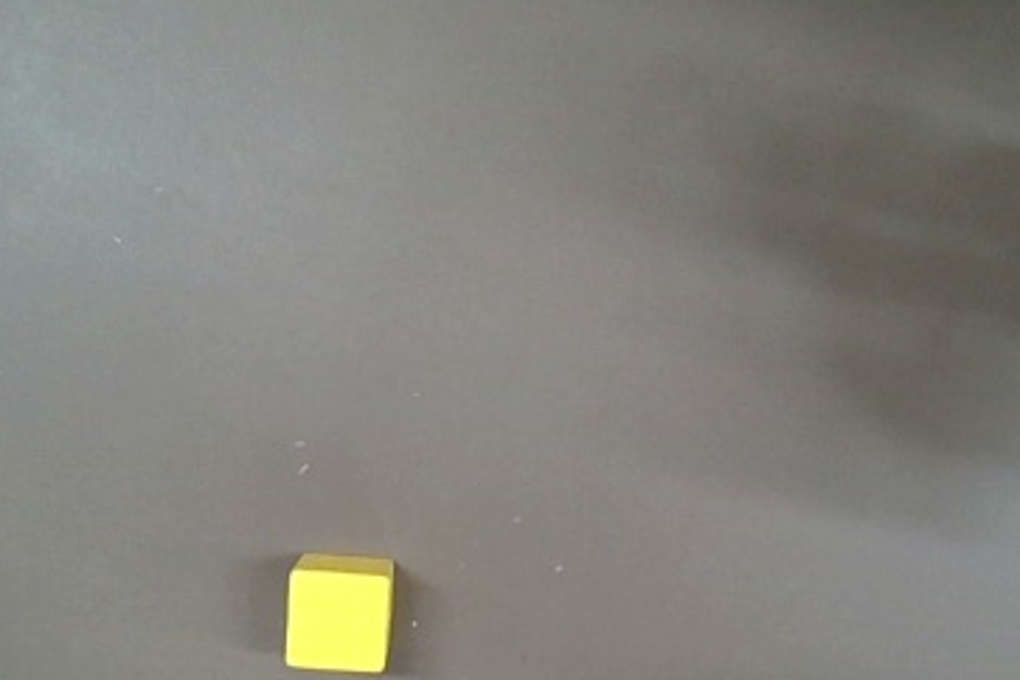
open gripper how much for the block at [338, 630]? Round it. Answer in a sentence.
I'd put it at 2 inches.
